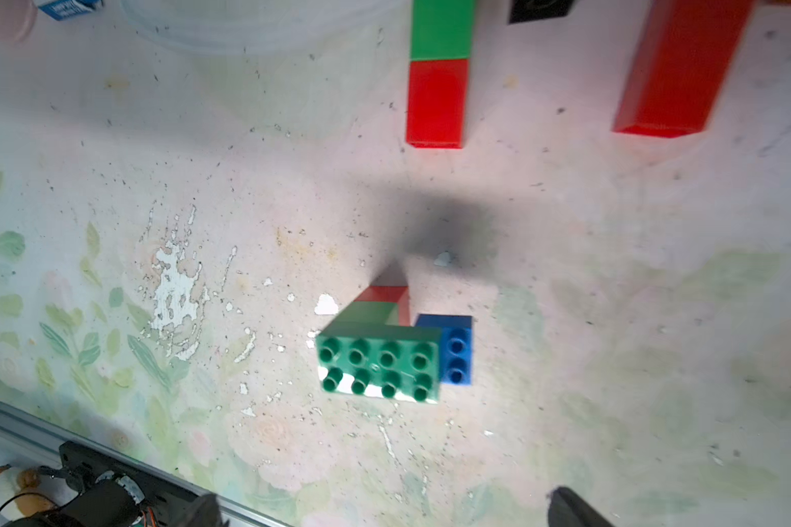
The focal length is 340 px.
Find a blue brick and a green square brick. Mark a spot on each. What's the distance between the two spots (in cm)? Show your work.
Blue brick: pixel (455, 339), depth ≈ 17.7 cm
Green square brick: pixel (438, 19), depth ≈ 17.7 cm
Offset across the image ≈ 15.4 cm
Depth offset = 17.7 - 17.7 = 0.0 cm
Distance = √(offset across the image² + depth offset²) = √(15.4² + 0.0²) = 15.4 cm
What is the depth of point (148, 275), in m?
0.320
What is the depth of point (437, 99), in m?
0.188
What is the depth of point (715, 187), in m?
0.194
